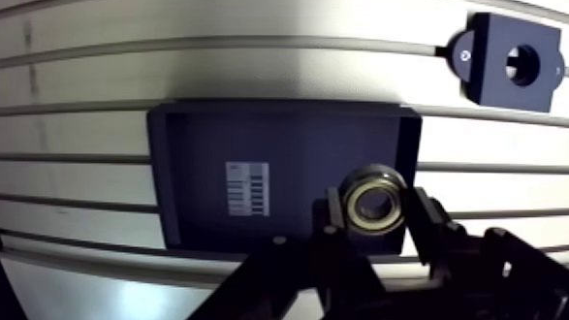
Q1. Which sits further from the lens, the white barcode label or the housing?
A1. Farther: the white barcode label

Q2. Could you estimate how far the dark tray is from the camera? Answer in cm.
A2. About 30.0 centimetres from the camera.

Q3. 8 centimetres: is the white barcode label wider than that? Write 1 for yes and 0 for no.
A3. 0

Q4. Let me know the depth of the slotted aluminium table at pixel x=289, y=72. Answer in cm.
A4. Maybe 28.4 centimetres.

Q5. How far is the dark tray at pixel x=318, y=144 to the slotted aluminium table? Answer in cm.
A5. ~6.3 centimetres

